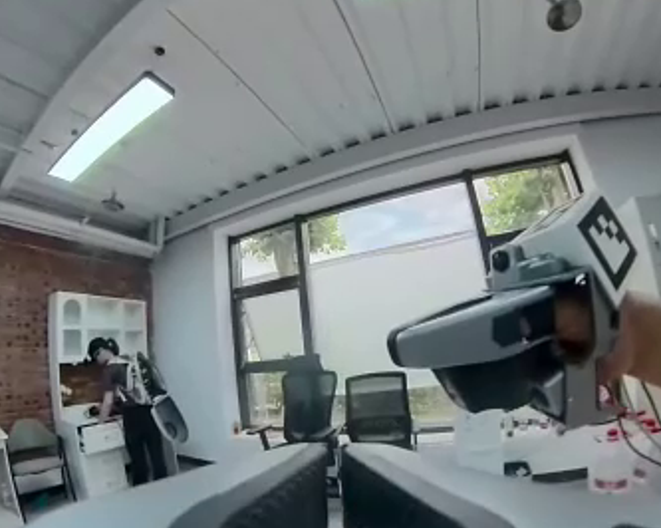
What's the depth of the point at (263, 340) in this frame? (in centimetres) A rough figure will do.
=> 317 cm.
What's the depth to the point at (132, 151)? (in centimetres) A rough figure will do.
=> 222 cm.
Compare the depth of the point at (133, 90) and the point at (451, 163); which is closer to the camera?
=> The point at (133, 90).
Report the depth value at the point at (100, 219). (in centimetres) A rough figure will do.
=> 314 cm.
